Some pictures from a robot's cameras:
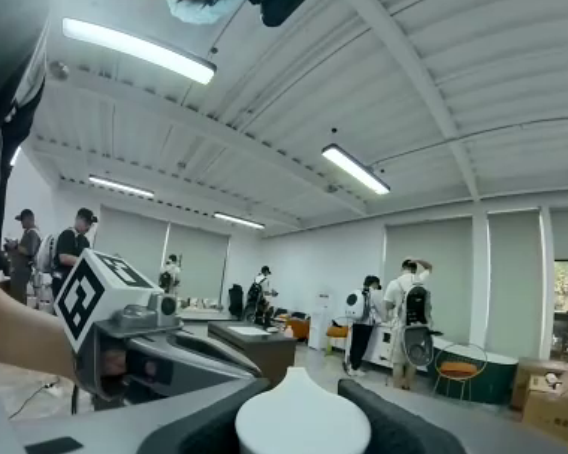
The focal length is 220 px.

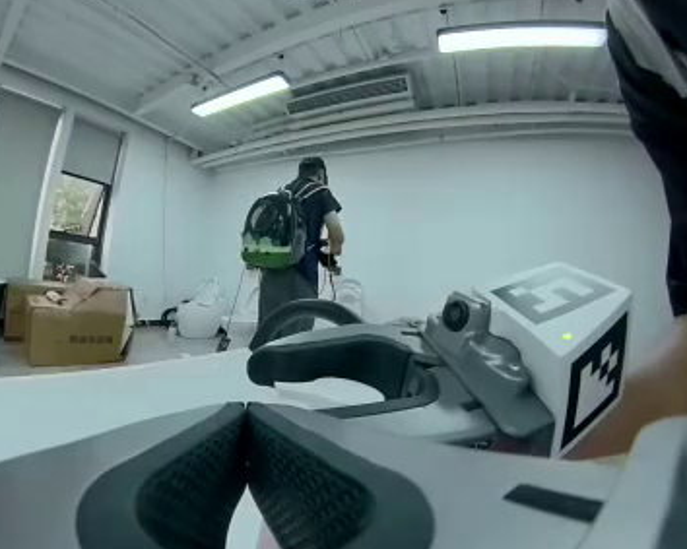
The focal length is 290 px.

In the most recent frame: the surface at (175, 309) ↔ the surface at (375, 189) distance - 11 feet
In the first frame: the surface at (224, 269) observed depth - 17 feet
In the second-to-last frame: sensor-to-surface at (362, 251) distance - 14 feet
